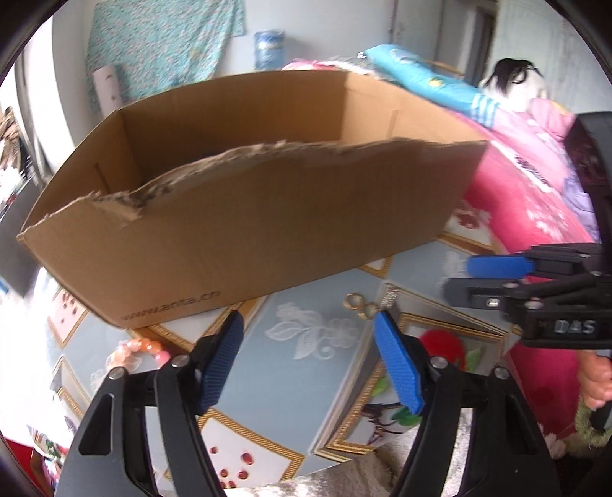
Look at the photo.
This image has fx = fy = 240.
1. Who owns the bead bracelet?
The photo can't tell us that.
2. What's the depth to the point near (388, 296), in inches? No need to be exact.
7 in
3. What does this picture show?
A black gripper with blue pads reaches over a patterned surface with an open cardboard box, a beaded loop and a small metallic item on it, with colourful bedding and another gripper nearby.
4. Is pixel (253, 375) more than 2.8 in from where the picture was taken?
yep
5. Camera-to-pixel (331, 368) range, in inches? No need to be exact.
5 in
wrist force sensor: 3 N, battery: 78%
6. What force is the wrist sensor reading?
The wrist force sensor reads 3 N.
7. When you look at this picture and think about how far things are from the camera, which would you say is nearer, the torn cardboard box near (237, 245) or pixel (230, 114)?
the torn cardboard box near (237, 245)
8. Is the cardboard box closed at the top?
No, it's open.
